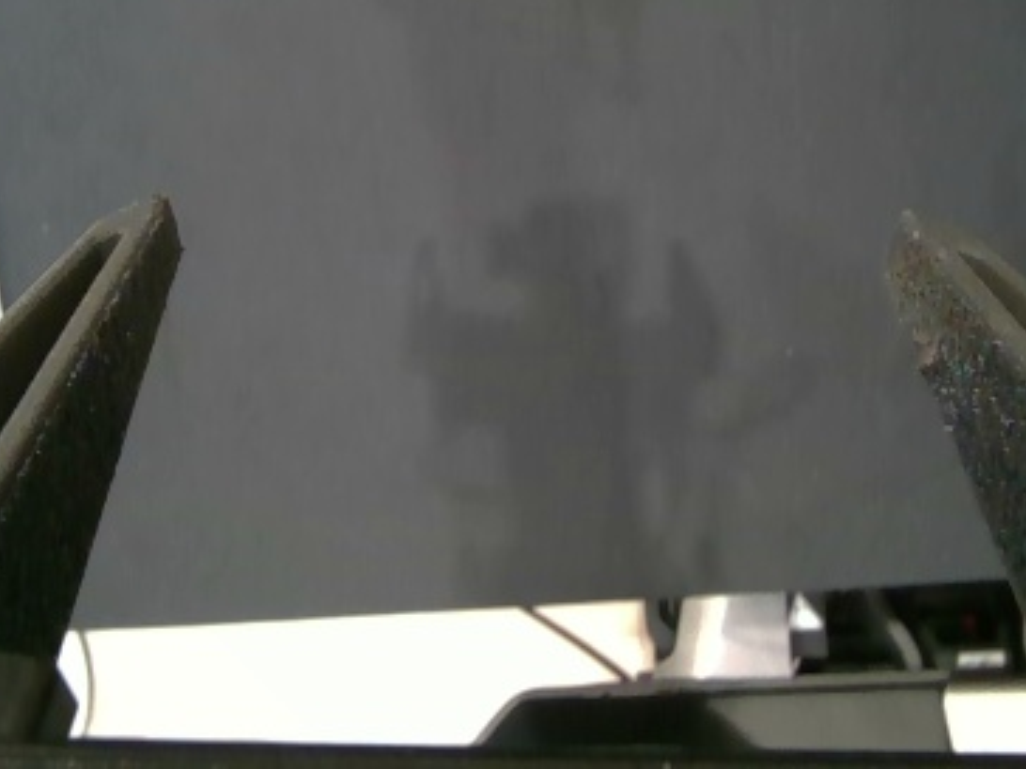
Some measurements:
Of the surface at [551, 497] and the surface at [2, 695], the surface at [551, 497] is lower.
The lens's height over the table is 40.4 centimeters.
